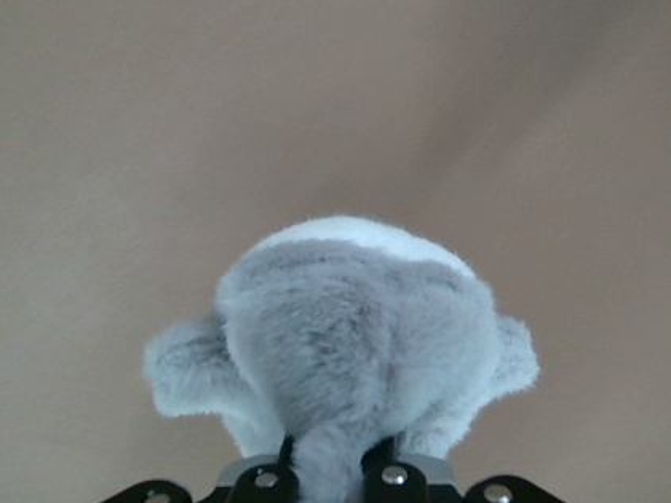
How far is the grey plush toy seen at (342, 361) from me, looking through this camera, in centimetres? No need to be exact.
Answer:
13 cm
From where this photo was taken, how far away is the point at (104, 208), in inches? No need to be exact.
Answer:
14 in
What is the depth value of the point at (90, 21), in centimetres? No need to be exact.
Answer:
32 cm
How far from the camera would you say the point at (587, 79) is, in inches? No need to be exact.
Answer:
13 in
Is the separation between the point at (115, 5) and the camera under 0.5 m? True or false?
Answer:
true
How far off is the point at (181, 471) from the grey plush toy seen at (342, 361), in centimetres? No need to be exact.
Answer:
35 cm
